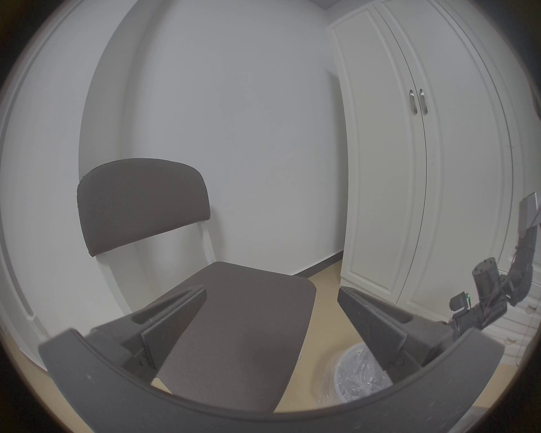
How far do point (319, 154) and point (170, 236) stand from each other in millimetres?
947

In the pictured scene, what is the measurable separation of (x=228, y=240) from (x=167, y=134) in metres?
0.545

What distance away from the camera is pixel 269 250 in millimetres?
811

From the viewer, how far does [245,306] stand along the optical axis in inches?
11.79

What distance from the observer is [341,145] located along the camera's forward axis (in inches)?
37.93

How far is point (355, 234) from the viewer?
0.752 metres

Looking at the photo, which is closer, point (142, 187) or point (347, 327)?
point (142, 187)

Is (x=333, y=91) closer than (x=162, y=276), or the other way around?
(x=162, y=276)

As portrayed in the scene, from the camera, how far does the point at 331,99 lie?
845mm

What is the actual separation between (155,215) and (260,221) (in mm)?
503

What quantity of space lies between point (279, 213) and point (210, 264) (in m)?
0.443

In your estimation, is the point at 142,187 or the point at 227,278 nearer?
the point at 142,187

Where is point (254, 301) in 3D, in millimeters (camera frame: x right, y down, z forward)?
(-36, 202, 317)

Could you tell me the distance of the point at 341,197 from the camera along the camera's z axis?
105.4 centimetres

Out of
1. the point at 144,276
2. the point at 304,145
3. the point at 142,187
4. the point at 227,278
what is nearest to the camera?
the point at 142,187

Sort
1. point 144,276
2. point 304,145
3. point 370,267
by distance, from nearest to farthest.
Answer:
point 144,276, point 370,267, point 304,145

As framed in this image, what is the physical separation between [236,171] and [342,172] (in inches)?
32.21

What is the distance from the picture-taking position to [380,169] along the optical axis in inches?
21.98

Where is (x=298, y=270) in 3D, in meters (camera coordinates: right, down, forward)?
(0.200, 0.370, 0.960)

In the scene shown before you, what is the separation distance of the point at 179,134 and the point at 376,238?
3.399ft

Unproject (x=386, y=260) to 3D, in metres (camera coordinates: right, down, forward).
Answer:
(0.594, 0.222, 0.595)

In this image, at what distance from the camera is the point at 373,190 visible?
24.10 inches

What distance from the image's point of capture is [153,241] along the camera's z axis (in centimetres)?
50.6
